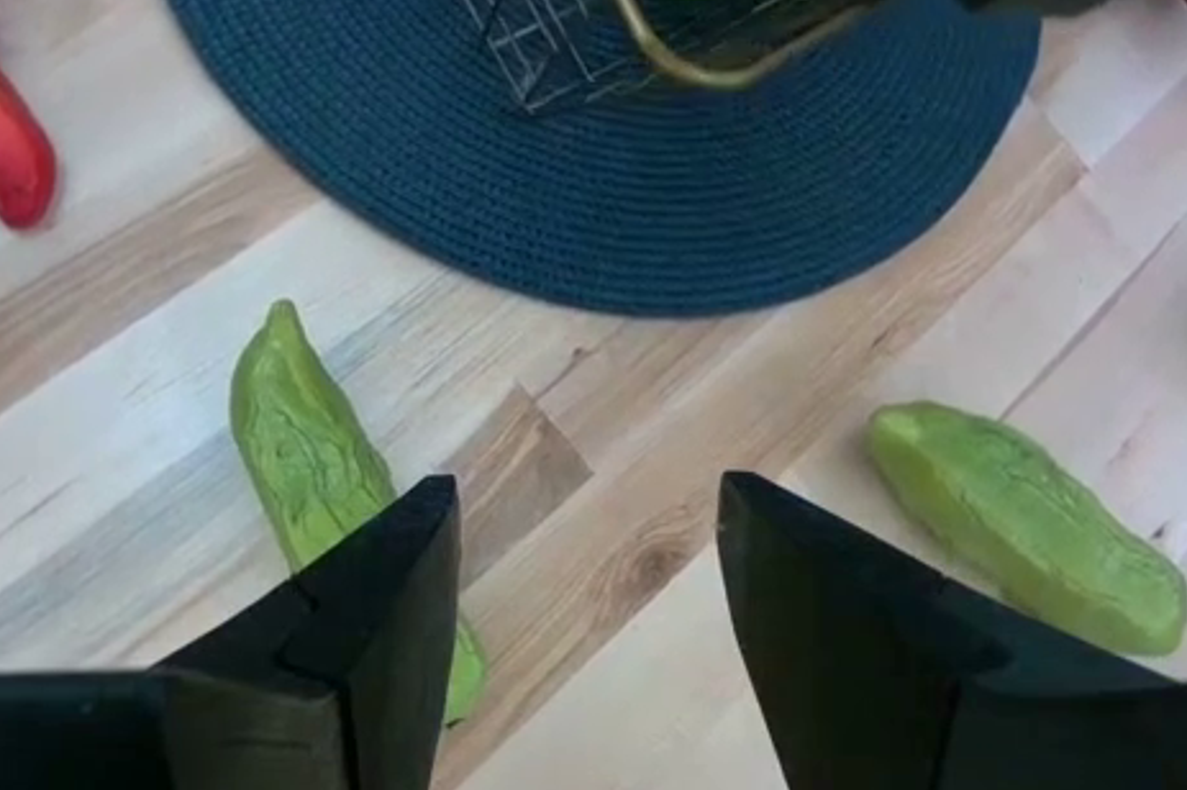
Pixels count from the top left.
Edge to edge, the light green vegetable at (975, 478) spans 0.042 m.
Taking its longest dimension, the light green vegetable at (975, 478) measures about 0.121 m.
The z-distance from the camera to the light green vegetable at (975, 478) is 0.272 m.
